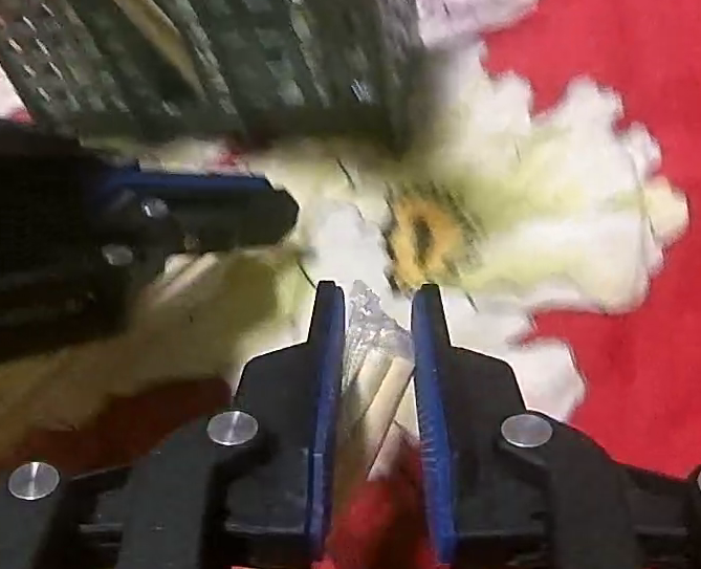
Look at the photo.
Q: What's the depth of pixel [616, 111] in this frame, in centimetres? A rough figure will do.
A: 20 cm.
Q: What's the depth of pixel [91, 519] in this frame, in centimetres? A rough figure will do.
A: 7 cm.
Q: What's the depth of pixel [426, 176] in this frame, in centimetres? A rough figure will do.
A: 21 cm.
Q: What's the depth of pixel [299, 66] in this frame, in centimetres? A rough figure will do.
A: 21 cm.
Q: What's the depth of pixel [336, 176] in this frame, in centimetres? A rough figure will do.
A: 22 cm.
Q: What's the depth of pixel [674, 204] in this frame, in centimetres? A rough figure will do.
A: 17 cm.
